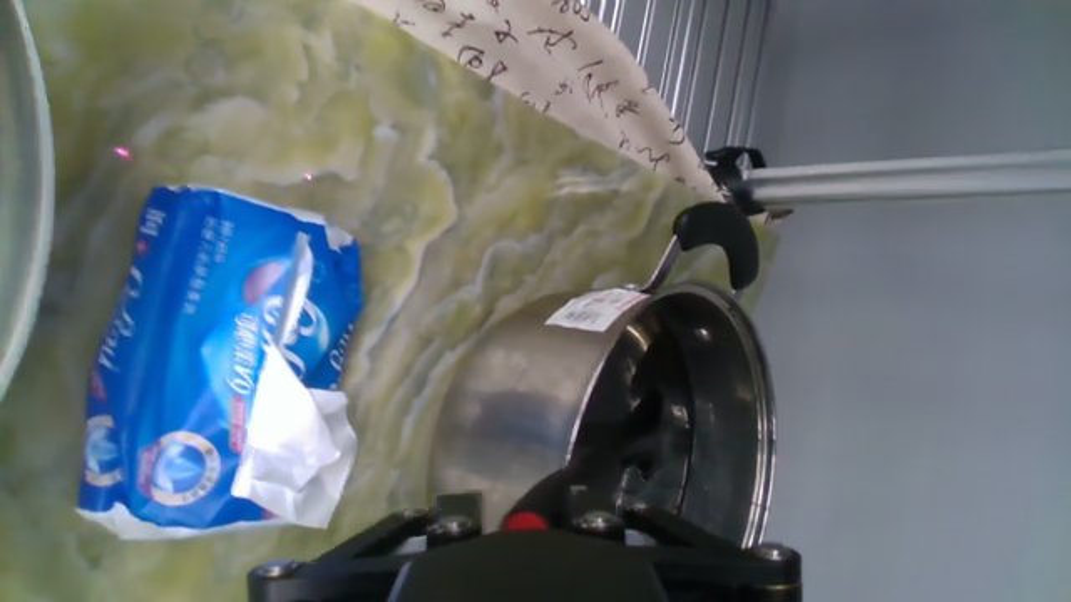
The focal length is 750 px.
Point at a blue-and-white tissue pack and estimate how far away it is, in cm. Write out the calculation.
Position in the image: (221, 440)
Edges: (213, 531), (240, 196)
Span in the image = sqrt((240 - 213)^2 + (531 - 196)^2) = 336 px
True span ≈ 14.1 cm
Depth = focal length * true span / span in the image = 750 * 14.1 / 336 = 31.5 cm
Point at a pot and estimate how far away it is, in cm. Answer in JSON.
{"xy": [653, 400], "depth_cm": 52.5}
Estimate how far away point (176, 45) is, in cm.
33.8
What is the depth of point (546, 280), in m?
0.54
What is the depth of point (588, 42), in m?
0.54
